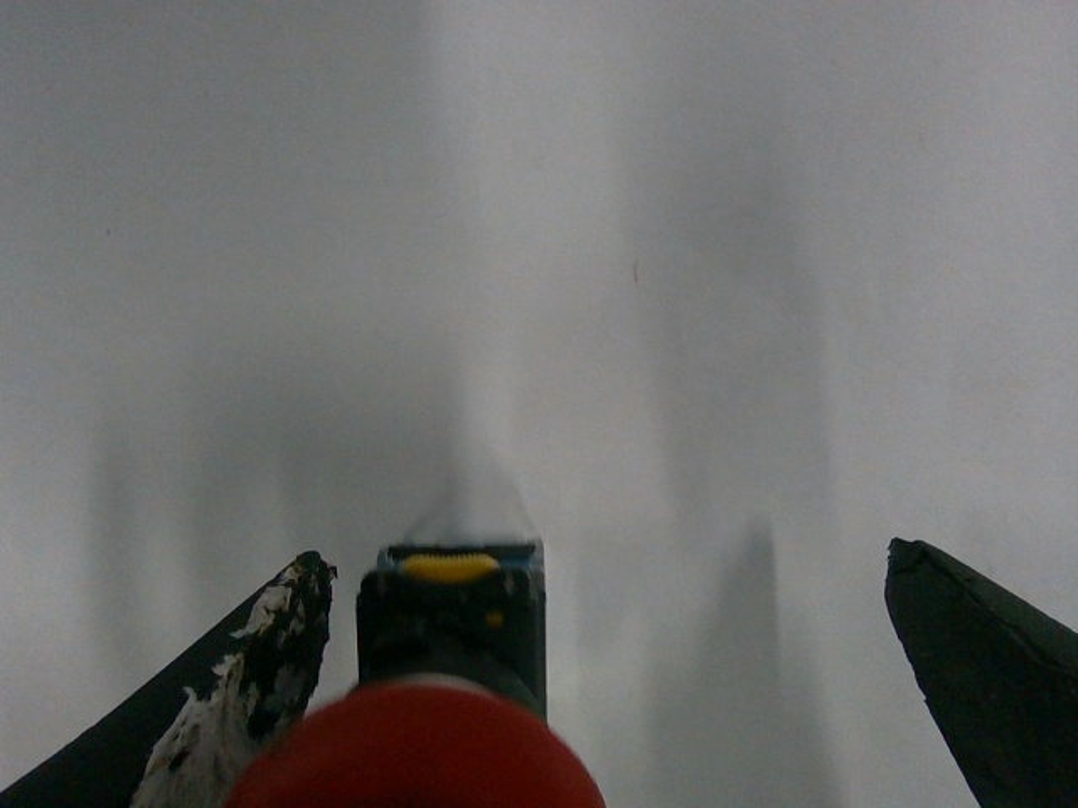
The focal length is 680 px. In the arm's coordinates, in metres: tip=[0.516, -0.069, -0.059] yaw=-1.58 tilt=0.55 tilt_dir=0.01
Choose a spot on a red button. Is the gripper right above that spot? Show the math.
Red button: pixel (418, 748)
Spot straight below the gripper: (608, 549)
Gap right in the picture ≈ -0.020 m
Gap up in the picture ≈ -0.007 m
Picture right, in the arm's axes = (cos(yaw), sin(yaw)) = (cos(-1.58), sin(-1.58)) = (-0.009, -1.000)
Picture up, in the arm's axes = (-sin(yaw), cos(yaw)) = (1.000, -0.009)
Move = gap right × picture right + gap up × picture up = -0.020 × (-0.009, -1.000) + (-0.007) × (1.000, -0.009) = (-0.007, 0.020) m
Target = tip + move = (0.516, -0.069) + (-0.007, 0.020) = (0.509, -0.049) m
Length of the move = √((-0.007)² + 0.020²) = 0.021 m
Lined up (within 0.02 m)? 0.021 ≥ 0.02, so no
